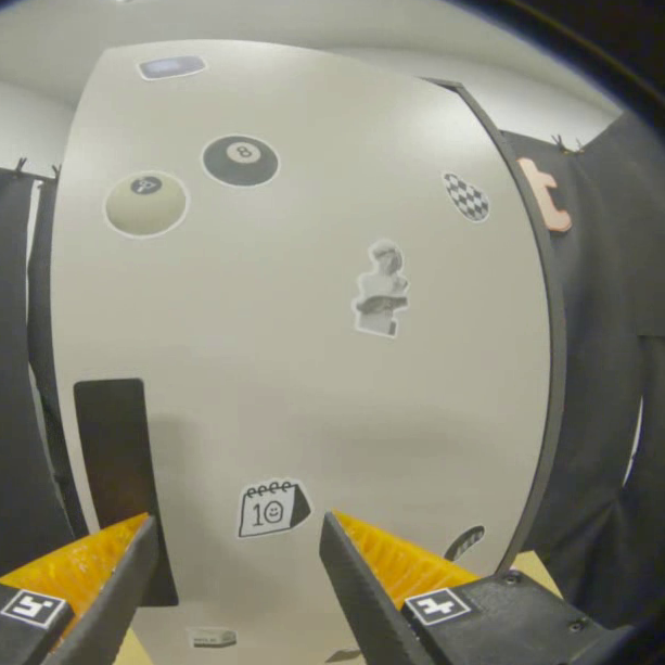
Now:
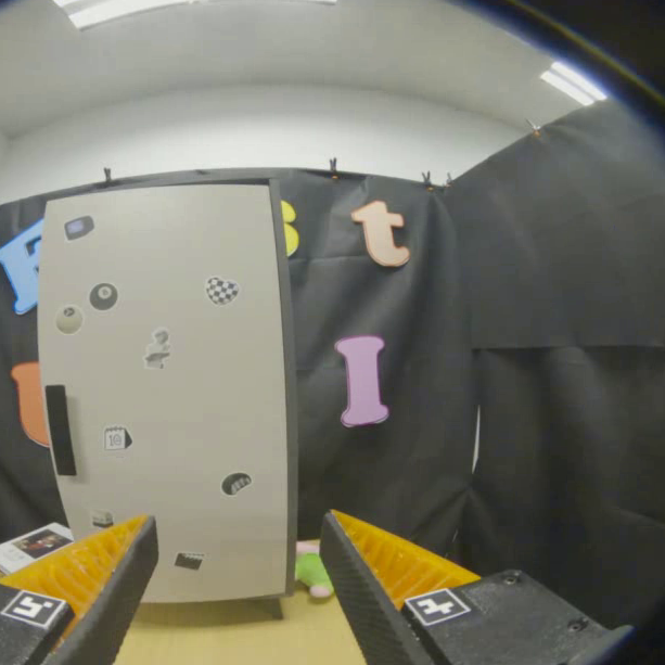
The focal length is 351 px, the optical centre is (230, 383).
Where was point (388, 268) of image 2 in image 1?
[555, 233]
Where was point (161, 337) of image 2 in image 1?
[392, 261]
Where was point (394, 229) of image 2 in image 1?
[550, 190]
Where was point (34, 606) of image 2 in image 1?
on the gripper
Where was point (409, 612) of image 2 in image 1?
on the gripper
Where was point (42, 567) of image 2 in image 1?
on the gripper
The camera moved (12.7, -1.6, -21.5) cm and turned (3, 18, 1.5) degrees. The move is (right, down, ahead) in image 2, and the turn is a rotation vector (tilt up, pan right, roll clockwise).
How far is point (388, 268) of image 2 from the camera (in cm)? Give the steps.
Same point in image 1: (555, 233)
Lens distortion: too large to triangulate
Depth by eye ≈ 93.6 cm
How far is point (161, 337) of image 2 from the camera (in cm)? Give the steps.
Same point in image 1: (392, 261)
Lens distortion: too large to triangulate
Depth by eye ≈ 44.4 cm
